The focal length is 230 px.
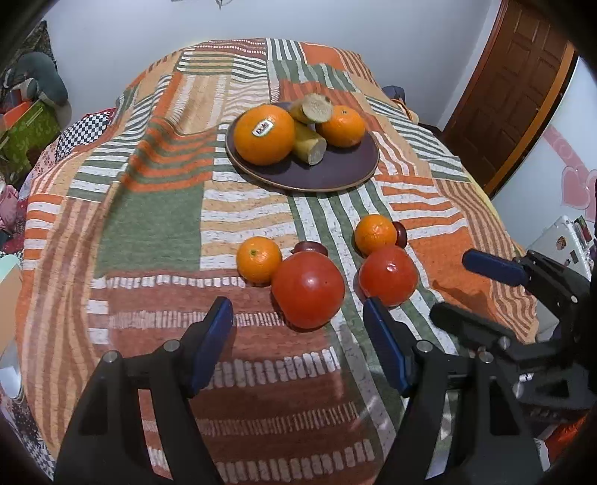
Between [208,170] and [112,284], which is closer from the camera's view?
[112,284]

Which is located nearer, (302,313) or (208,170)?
(302,313)

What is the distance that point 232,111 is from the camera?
0.294m

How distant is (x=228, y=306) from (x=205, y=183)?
0.153m

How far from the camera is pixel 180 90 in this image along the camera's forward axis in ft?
0.948

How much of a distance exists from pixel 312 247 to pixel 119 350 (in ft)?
0.541

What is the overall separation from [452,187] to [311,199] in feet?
0.806

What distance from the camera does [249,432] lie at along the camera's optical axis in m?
0.092

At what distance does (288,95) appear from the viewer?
35.2 cm

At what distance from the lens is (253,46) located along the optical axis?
0.423 metres

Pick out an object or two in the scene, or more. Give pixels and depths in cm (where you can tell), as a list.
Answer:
- small orange (258, 259): 15.6 cm
- bed (157, 209): 19.2 cm
- smaller orange (342, 126): 25.1 cm
- dark plum (310, 246)
- big red fruit (308, 289): 13.2 cm
- large stickered orange (266, 134): 19.8 cm

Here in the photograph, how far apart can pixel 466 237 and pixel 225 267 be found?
0.886 feet

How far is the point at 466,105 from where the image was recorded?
1368 mm

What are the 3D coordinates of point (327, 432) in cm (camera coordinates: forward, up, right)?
(9.5, -10.8, 1.6)

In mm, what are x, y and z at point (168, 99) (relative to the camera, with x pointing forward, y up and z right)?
(257, 215, -198)

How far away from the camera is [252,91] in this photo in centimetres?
34.0

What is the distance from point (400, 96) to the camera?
1178 mm

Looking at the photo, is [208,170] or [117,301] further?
[208,170]
